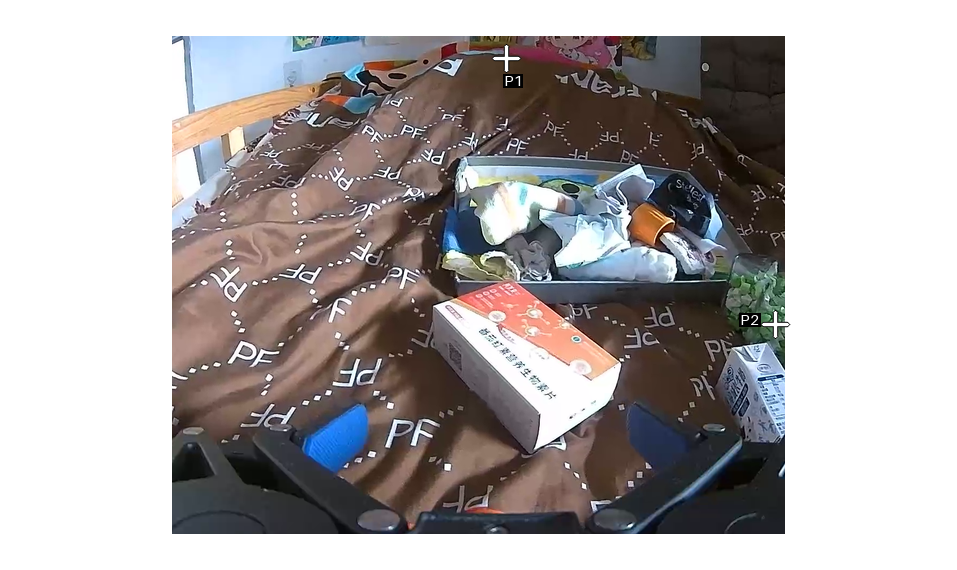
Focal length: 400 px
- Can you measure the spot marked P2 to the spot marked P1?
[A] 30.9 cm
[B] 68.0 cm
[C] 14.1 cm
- [B] 68.0 cm
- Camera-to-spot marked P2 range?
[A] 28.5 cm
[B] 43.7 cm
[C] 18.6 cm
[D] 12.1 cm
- [A] 28.5 cm
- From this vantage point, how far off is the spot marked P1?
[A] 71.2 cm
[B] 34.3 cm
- [A] 71.2 cm
